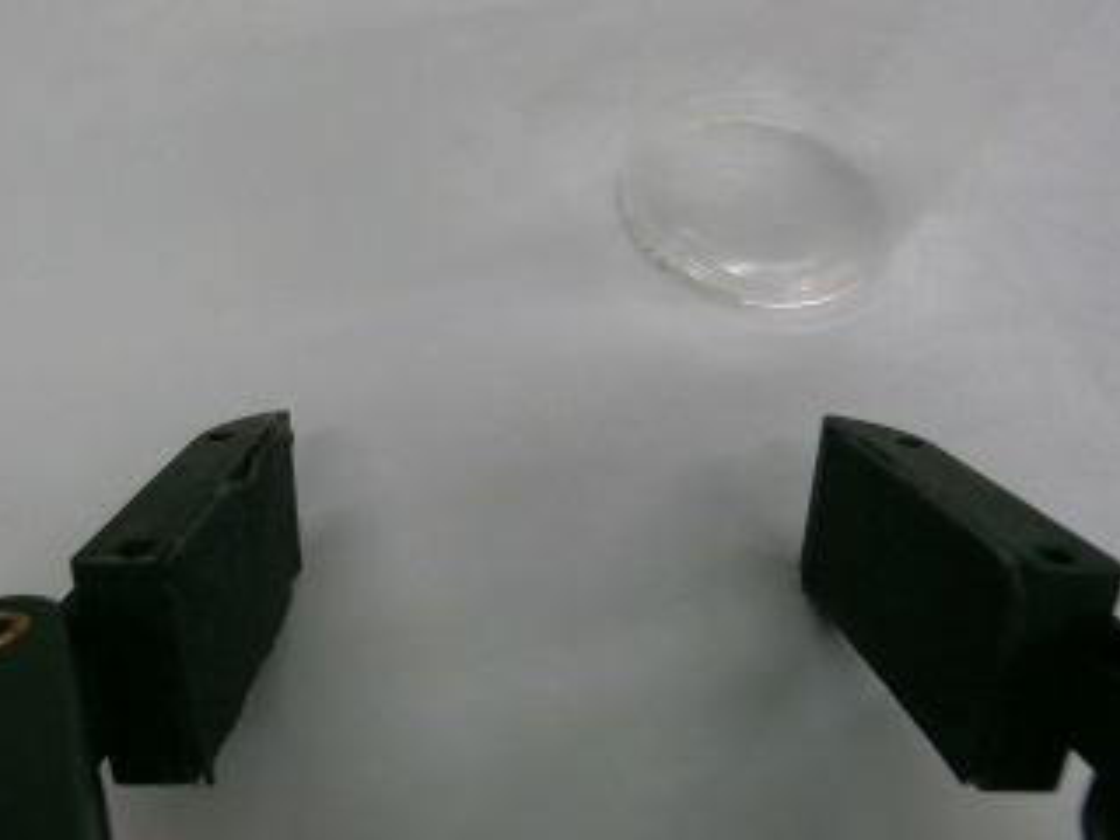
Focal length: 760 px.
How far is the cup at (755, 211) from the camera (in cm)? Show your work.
True span ~ 4.9 cm
Endpoints: (634, 151), (875, 271)
Span in pixels = sqrt((875 - 634)**2 + (271 - 151)**2) = 269 px
Distance = focal length * true span / span in pixels = 760 * 4.9 / 269 = 13.8 cm
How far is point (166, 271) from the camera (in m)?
0.134
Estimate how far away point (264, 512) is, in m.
0.081
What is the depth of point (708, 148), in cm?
14.7
